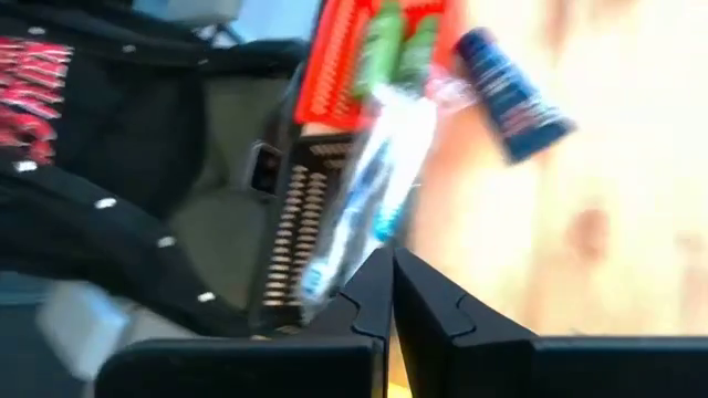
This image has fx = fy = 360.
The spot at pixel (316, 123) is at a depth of 28.7cm.
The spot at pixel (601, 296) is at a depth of 21.7cm.
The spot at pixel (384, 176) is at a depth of 22.9cm.
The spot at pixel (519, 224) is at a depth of 24.9cm.
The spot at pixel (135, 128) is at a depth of 52.4cm.
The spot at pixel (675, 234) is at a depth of 20.8cm.
